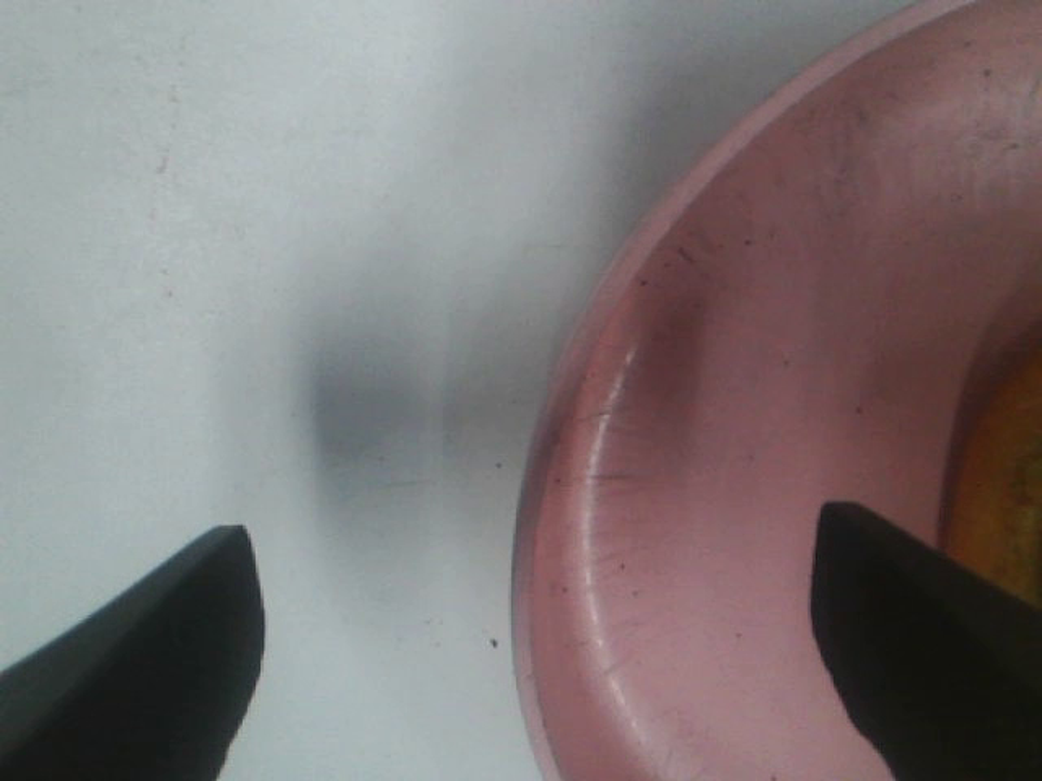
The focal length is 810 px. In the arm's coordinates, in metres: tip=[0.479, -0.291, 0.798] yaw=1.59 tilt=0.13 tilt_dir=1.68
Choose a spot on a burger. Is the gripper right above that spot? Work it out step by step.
Burger: at (1013, 471)
Going straight down, the gripper lands at: (488, 438)
Offset right in the picture ≈ 0.096 m
Offset up in the picture ≈ -0.001 m
Picture right, in the arm's axes = (cos(yaw), sin(yaw)) = (cos(1.59), sin(1.59)) = (-0.019, 1.000)
Picture up, in the arm's axes = (-sin(yaw), cos(yaw)) = (-1.000, -0.019)
Move = offset right × picture right + offset up × picture up = 0.096 × (-0.019, 1.000) + (-0.001) × (-1.000, -0.019) = (-0.001, 0.096) m
Target = tip + move = (0.479, -0.291) + (-0.001, 0.096) = (0.478, -0.195) m
Distance to move = √((-0.001)² + 0.096²) = 0.096 m
Lined up (within 0.02 m)? 0.096 ≥ 0.02, so no
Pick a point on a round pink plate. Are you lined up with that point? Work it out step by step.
Round pink plate: at (731, 488)
Going straight down, the gripper lands at: (488, 438)
Offset right in the picture ≈ 0.047 m
Offset up in the picture ≈ -0.008 m
Picture right, in the arm's axes = (cos(yaw), sin(yaw)) = (cos(1.59), sin(1.59)) = (-0.019, 1.000)
Picture up, in the arm's axes = (-sin(yaw), cos(yaw)) = (-1.000, -0.019)
Move = offset right × picture right + offset up × picture up = 0.047 × (-0.019, 1.000) + (-0.008) × (-1.000, -0.019) = (0.007, 0.047) m
Target = tip + move = (0.479, -0.291) + (0.007, 0.047) = (0.486, -0.244) m
Distance to move = √(0.007² + 0.047²) = 0.048 m
Lined up (within 0.02 m)? 0.048 ≥ 0.02, so no
